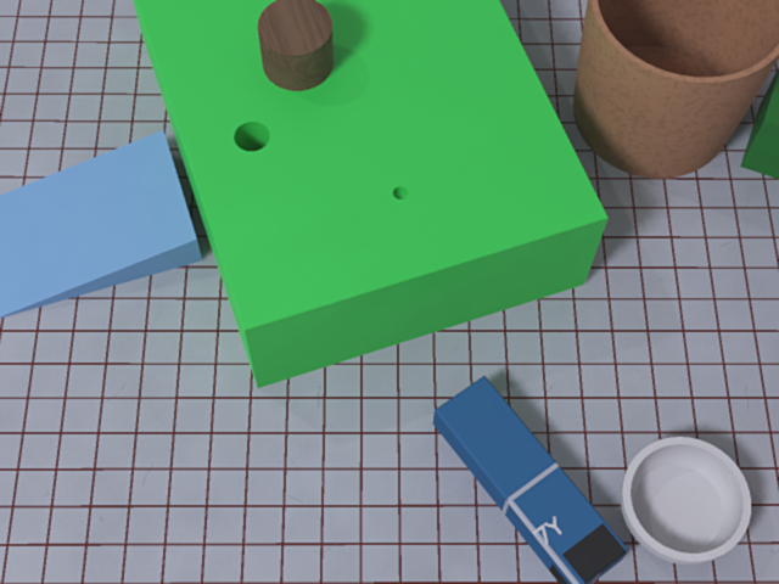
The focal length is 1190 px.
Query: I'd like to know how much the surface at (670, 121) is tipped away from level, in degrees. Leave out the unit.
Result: 87
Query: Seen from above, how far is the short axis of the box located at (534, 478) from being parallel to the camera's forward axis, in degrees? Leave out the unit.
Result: 54
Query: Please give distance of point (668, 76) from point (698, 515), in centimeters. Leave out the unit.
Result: 19
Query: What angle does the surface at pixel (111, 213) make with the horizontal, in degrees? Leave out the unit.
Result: 12
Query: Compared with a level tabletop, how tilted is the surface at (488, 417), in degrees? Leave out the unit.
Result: 0
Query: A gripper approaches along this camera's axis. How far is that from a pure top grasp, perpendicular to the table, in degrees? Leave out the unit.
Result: 26
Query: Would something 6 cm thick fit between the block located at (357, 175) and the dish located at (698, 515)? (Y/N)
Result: Y
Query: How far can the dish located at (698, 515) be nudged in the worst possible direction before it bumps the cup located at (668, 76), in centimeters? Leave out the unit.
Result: 14
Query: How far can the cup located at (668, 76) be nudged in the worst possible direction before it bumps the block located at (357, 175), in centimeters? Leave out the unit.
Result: 3
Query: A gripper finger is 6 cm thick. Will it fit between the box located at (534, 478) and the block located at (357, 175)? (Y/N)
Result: N
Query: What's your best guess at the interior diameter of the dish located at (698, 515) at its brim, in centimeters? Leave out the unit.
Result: 5
